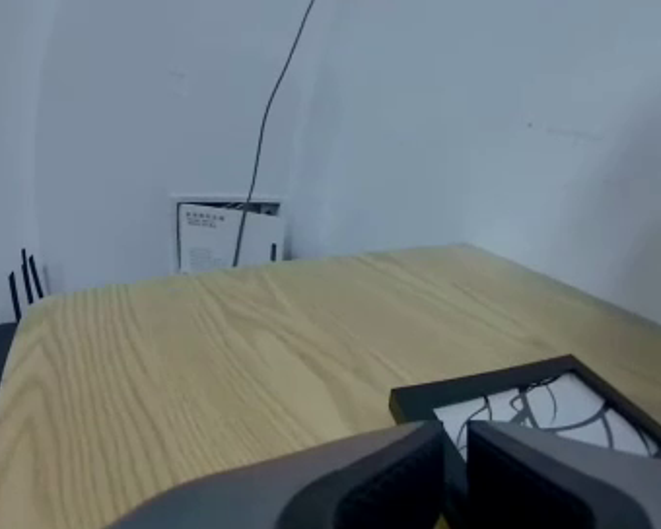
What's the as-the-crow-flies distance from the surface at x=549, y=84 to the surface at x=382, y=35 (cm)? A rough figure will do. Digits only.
49
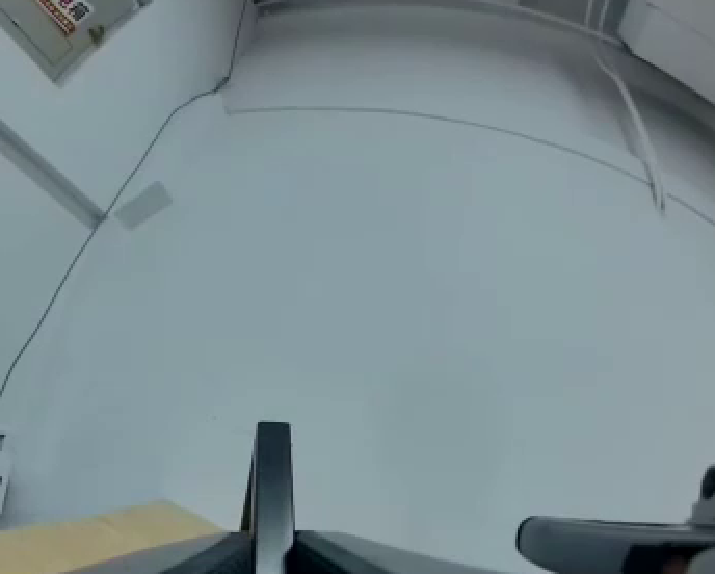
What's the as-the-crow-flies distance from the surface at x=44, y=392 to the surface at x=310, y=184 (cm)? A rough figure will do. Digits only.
108
